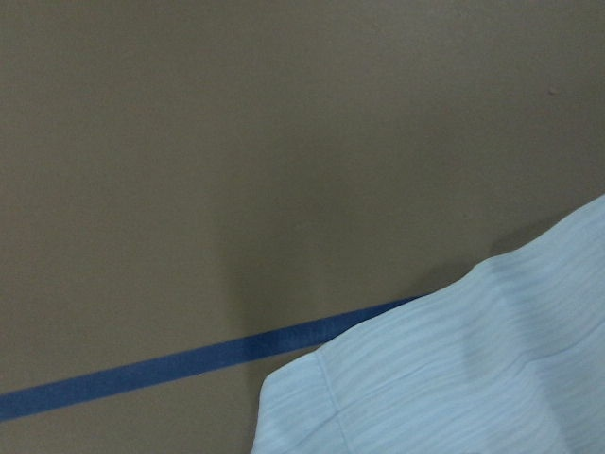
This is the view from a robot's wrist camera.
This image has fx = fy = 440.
How far from the camera would you say the surface at 562,28 is (centimetres)? A rough figure will do.
20cm
Tell me the distance from the viewpoint to the surface at 23,437. I need it in centimetres. A rough figure will do.
16cm
Can you tell how far the surface at 194,338 is from the camera (centimetres)? A rough figure will do.
17cm
How much distance separates the camera from the surface at 77,417 (centimetres)? A rough figure will do.
17cm
If I drew a straight line from the surface at 194,338 to the surface at 23,437, how long would it be (centimetres)? A rough figure will do.
7cm
Pick the nearer of the surface at 432,81 and the surface at 25,239.
the surface at 25,239
Estimate the distance between the camera and the surface at 131,75. I need it in centimetres. A rough figure will do.
17cm
